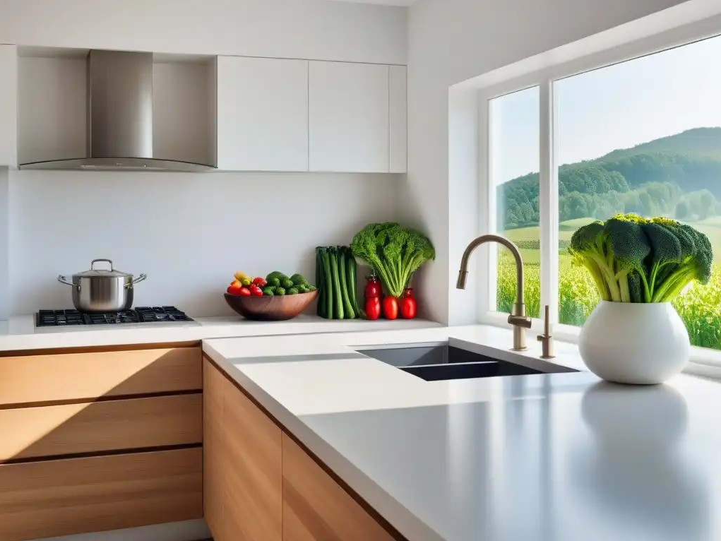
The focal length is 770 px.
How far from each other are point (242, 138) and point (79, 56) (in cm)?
82

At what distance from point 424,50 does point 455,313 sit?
1249 millimetres

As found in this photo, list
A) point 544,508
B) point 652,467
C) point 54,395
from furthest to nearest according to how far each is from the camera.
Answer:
1. point 54,395
2. point 652,467
3. point 544,508

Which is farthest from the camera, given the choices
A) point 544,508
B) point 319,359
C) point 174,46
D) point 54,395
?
point 174,46

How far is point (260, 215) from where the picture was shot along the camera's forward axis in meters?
3.86

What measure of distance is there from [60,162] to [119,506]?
4.72ft

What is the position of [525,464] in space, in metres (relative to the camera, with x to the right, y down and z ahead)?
(0.26, 0.31, 1.23)

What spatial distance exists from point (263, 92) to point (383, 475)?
270 cm

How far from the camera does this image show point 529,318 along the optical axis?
2481 millimetres

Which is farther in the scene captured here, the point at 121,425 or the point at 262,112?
the point at 262,112

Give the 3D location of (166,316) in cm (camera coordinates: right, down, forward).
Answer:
(-84, 20, 334)

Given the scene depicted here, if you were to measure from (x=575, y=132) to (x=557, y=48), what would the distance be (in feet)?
1.18

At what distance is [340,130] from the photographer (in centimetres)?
371

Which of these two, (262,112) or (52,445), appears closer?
(52,445)

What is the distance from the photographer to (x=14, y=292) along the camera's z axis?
3505mm

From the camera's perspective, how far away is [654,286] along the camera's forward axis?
6.22ft

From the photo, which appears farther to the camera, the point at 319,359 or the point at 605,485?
the point at 319,359

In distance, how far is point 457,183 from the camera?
3483 millimetres

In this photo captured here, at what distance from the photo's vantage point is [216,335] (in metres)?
3.09

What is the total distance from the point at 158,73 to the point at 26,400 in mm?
1667

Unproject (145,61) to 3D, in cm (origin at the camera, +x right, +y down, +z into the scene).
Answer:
(-96, -94, 346)

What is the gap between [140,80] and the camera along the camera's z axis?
344 cm

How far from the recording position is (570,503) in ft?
3.44
